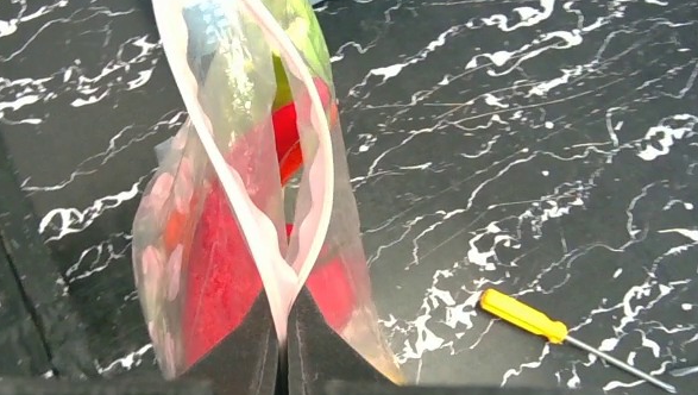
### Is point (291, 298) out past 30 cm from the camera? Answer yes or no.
no

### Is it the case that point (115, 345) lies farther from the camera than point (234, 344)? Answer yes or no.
yes

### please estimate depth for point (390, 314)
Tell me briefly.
Roughly 42.1 cm.

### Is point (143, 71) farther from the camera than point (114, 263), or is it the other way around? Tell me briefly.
Point (143, 71) is deeper.

